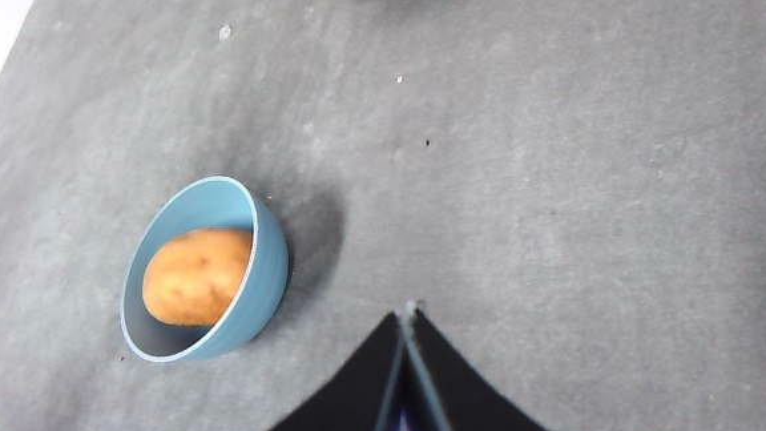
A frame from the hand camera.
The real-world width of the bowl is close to 5 inches.
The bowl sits 14 inches from the camera.
